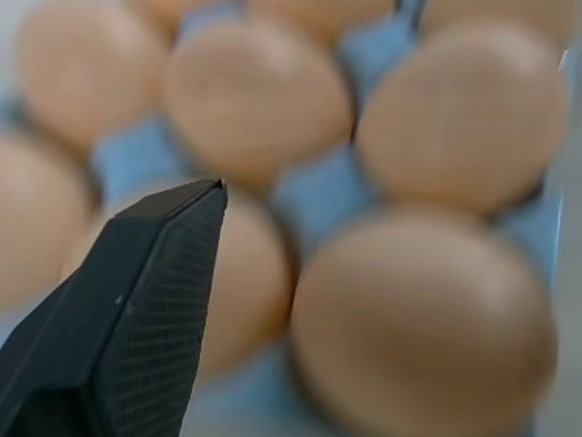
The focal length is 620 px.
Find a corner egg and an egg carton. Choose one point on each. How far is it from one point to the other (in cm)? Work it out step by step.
Corner egg: at (423, 334), depth ≈ 9.3 cm
Egg carton: at (330, 198), depth ≈ 12.8 cm
Gap across the image ≈ 2.5 cm
Depth gap = 12.8 - 9.3 = 3.5 cm
Straight-line distance = sqrt(gap across the image^2 + depth gap^2) = sqrt(2.5^2 + 3.5^2) = 4.3 cm
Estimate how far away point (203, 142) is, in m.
0.134
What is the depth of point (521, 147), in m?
0.120
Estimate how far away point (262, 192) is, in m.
0.135
